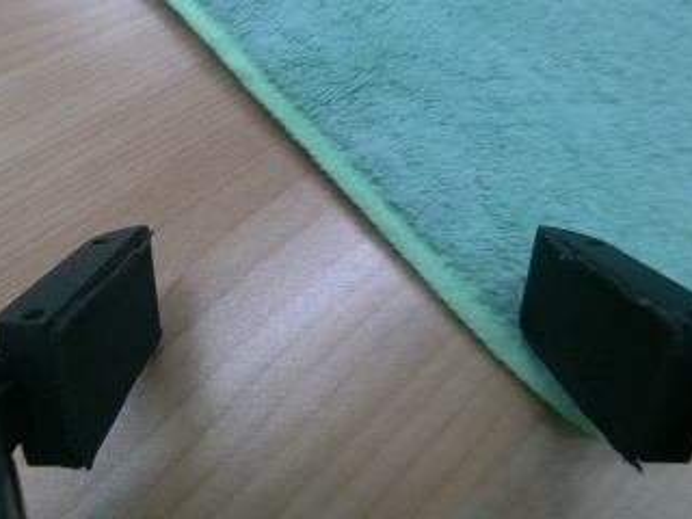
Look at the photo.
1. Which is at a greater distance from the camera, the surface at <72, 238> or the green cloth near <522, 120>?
I think the green cloth near <522, 120>.
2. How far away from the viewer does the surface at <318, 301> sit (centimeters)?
About 11 centimeters from the camera.
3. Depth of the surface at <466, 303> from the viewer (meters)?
0.11 meters.
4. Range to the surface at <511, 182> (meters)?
It's about 0.12 meters away.
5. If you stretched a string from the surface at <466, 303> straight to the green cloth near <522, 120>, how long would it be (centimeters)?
Somewhere around 6 centimeters.
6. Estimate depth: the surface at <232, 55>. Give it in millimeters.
About 134 millimeters.
